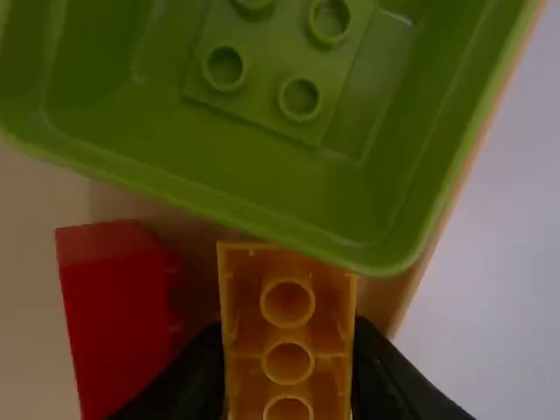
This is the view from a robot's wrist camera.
What's the depth of the spot at pixel (x=74, y=332) in this frame?
7.7 cm.
What's the depth of the spot at pixel (x=507, y=188) in this frame?
10.2 cm.
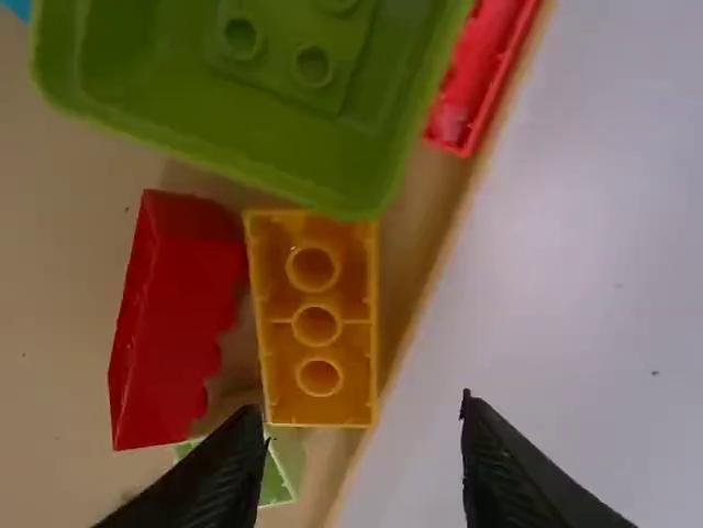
What's the depth of the green container seen at (x=254, y=122) in this frame?
8.6 cm.
What's the depth of the spot at pixel (x=152, y=273) in this frame?
10.1 cm.
